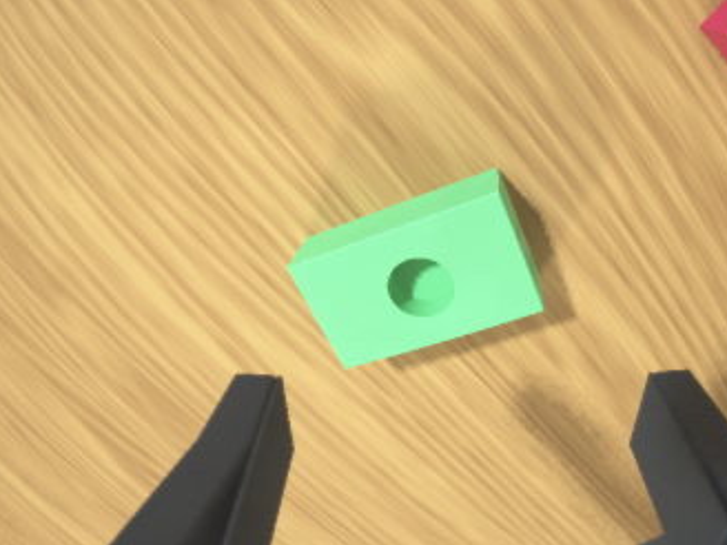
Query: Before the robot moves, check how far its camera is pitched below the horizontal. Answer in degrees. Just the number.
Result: 60
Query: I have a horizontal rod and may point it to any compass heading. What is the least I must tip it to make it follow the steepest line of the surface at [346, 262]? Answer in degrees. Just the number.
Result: 1
